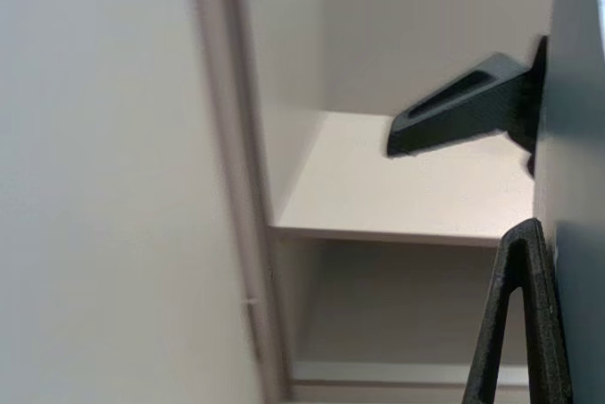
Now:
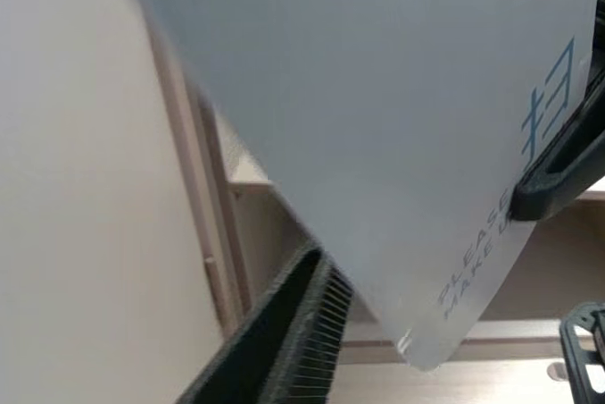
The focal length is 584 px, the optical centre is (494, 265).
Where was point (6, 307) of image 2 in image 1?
[67, 362]
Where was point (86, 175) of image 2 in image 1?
[145, 229]
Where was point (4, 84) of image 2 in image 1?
[81, 152]
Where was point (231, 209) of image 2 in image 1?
[274, 254]
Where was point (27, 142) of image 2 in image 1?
[96, 203]
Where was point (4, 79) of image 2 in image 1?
[82, 147]
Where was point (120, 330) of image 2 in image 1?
[165, 374]
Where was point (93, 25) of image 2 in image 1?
[161, 87]
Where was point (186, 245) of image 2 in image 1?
[230, 287]
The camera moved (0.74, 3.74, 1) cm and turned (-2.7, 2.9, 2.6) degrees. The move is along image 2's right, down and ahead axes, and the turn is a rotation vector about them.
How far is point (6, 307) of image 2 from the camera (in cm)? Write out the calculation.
Same point in image 1: (67, 362)
Lens distortion: small
Corrected for the turn = (67, 362) rotated by (2.7, -2.9, -2.6) degrees = (28, 358)
Disparity in y = 358 - 307 = 51 px
Pixels from centre = 358 - 265 = 93 px
Depth = (focal length × move down - pixels from centre × move ahead) / disparity = (584 × 3.74 - 93 × 1) / 51 = (2184.16 - 93) / 51 = 2091.16 / 51 = 41.0 cm
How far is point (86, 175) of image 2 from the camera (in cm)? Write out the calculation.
Same point in image 1: (145, 229)
Lens distortion: small
Corrected for the turn = (145, 229) rotated by (2.7, -2.9, -2.6) degrees = (100, 217)
Disparity in y = 217 - 175 = 42 px
Pixels from centre = 217 - 265 = -48 px
Depth = (focal length × move down - pixels from centre × move ahead) / disparity = (584 × 3.74 - (-48) × 1) / 42 = (2184.16 - (-48)) / 42 = 2232.16 / 42 = 53.1 cm
